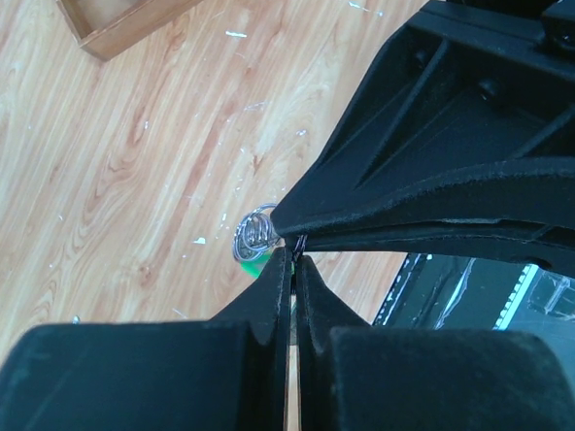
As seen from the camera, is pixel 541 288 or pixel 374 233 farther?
pixel 541 288

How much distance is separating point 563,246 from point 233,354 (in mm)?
79

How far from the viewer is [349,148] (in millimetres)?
125

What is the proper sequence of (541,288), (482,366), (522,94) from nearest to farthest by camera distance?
(482,366)
(522,94)
(541,288)

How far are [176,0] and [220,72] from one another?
94 millimetres

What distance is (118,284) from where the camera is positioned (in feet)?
1.586

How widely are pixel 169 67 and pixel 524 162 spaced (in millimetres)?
477

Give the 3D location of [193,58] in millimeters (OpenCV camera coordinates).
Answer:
(-115, -192, 464)

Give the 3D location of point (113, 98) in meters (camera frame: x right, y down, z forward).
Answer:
(-0.221, -0.148, 0.480)

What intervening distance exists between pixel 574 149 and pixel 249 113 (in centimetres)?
41.1

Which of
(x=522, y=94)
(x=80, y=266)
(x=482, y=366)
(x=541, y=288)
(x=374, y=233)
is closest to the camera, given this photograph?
(x=482, y=366)

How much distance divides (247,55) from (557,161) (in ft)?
1.450

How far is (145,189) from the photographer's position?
0.476m

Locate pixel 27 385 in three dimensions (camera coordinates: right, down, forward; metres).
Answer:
(-0.021, 0.014, 0.031)

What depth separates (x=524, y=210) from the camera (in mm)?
76

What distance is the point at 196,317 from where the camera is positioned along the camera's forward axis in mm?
469

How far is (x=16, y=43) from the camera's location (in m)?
0.499

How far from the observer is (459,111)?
0.332 ft

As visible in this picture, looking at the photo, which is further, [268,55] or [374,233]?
[268,55]

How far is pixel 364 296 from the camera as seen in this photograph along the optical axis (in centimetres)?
43.8

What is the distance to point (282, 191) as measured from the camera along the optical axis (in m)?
0.450

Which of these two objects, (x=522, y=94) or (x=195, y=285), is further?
(x=195, y=285)
